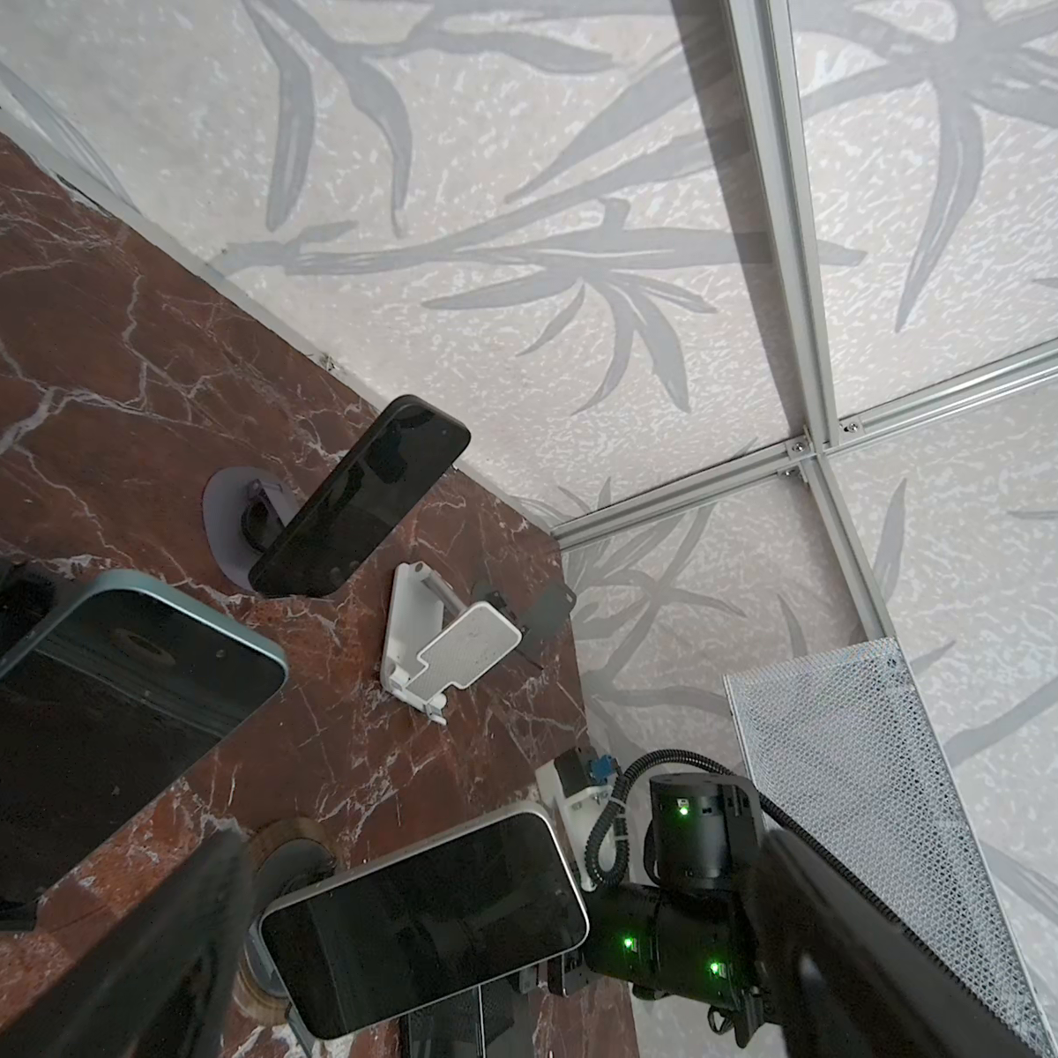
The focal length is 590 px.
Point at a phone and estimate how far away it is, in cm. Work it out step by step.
Position in the image: (466, 909)
Endpoints: (283, 981), (568, 866)
Apparent size = √((568 − 283)² + (981 − 866)²) = 307 px
Actual size ≈ 14.6 cm
Distance = focal length × actual size ÷ apparent size = 590 × 14.6 ÷ 307 = 28.1 cm
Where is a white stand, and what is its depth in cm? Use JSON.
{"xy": [437, 655], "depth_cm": 45.9}
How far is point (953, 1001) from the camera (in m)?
0.061
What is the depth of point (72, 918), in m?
0.255
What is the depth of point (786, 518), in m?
0.794
